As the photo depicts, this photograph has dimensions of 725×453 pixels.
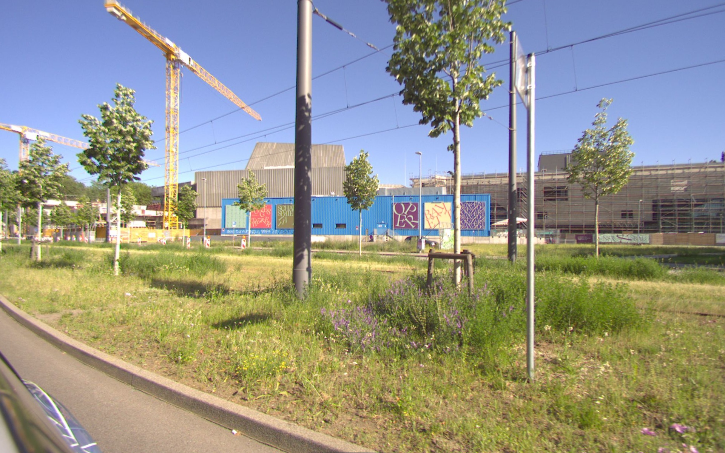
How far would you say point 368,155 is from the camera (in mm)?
21622

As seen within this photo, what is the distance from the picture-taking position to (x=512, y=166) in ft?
52.4

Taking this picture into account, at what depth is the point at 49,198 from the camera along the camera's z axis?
18624mm

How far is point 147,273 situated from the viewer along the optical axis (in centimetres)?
1184

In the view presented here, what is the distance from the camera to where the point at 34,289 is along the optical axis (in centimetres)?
956

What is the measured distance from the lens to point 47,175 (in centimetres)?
1938

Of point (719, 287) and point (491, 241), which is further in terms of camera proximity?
point (491, 241)

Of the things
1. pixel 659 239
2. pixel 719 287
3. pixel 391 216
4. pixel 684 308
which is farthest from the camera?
pixel 659 239

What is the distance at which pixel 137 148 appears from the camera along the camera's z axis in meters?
11.9

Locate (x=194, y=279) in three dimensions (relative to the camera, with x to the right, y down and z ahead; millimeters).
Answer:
(-4742, 1532, 11023)

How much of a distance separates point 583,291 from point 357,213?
200ft

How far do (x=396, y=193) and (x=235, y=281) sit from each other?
60.4 metres

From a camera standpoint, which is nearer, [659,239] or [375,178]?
[375,178]

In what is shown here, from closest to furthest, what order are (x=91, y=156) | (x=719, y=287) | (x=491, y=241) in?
1. (x=719, y=287)
2. (x=91, y=156)
3. (x=491, y=241)

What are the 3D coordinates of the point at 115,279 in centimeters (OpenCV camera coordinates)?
(-671, 148, 1048)

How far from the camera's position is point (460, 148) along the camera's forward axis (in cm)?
534

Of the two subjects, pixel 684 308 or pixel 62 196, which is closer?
pixel 684 308

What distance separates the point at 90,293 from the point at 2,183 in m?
23.7

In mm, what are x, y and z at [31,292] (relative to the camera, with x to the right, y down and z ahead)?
(-7482, 1495, 8649)

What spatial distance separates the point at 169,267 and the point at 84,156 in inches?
169

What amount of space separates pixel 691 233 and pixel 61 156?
328 ft

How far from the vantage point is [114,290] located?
8.73m

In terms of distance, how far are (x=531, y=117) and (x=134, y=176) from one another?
12.2 meters
